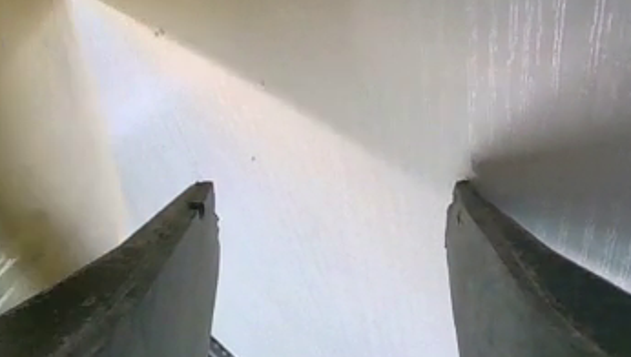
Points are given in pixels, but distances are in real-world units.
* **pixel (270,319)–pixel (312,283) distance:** 109 millimeters
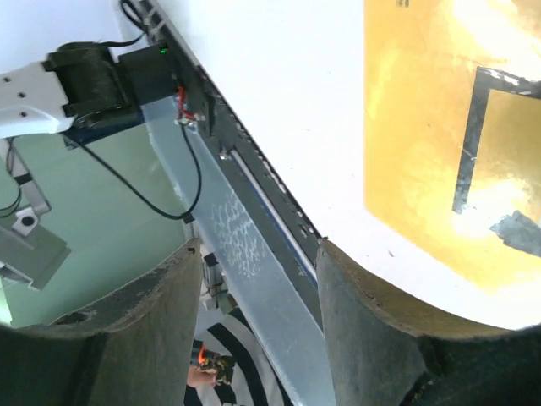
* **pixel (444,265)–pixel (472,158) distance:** 67 millimeters
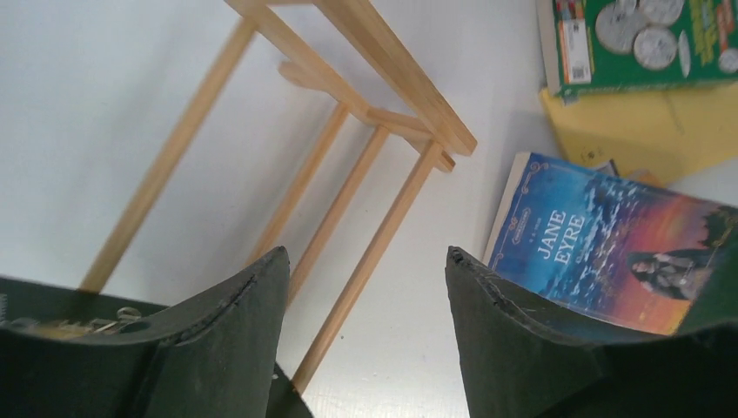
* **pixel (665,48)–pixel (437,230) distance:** 308 millimeters
